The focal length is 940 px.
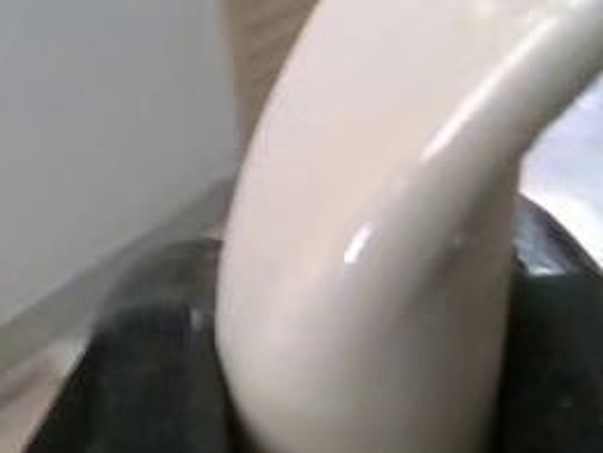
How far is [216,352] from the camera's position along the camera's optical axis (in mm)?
70

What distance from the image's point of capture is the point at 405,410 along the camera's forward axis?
0.199 feet

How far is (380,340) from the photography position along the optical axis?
0.193 feet

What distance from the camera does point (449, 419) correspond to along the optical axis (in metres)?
0.06

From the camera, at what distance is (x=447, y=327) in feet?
0.20

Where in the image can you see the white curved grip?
(419, 271)

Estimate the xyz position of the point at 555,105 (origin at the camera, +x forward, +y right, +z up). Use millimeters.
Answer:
(68, 18, 8)

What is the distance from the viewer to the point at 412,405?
0.06 meters

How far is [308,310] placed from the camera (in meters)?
0.06

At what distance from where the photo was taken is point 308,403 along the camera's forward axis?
0.06 meters
